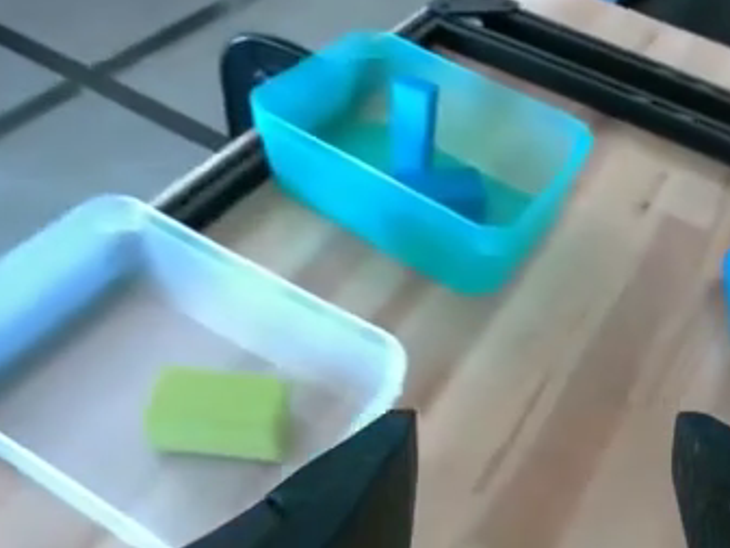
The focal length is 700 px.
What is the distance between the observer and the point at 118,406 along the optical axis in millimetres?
375

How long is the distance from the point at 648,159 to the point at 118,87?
5.900 feet

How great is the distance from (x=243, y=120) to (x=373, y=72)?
114mm

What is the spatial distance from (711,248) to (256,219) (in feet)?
1.017

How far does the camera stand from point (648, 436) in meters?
0.359

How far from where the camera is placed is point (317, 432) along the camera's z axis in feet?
1.189

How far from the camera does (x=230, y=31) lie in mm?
2263

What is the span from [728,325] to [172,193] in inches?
14.16

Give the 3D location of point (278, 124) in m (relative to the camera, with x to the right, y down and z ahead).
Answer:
(-0.049, -0.088, 0.440)

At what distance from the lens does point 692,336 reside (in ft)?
1.337

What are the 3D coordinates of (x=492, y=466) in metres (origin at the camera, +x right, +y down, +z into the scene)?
(0.065, 0.099, 0.349)

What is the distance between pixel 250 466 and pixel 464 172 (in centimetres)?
23.3

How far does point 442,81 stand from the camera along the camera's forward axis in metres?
0.499

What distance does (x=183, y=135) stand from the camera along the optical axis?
6.265ft

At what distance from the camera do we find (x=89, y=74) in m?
2.089

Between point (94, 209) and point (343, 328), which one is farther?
point (94, 209)

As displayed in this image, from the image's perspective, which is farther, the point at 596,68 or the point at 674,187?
the point at 596,68

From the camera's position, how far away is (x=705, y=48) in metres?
0.654

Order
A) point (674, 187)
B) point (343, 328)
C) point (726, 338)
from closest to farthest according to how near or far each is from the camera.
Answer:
point (343, 328) < point (726, 338) < point (674, 187)

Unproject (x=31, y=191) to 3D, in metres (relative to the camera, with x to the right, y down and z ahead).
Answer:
(-0.736, -0.180, 1.753)

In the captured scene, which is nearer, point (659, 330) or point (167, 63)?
point (659, 330)

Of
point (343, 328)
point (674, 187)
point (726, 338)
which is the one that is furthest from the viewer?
point (674, 187)

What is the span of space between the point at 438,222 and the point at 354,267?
0.237ft
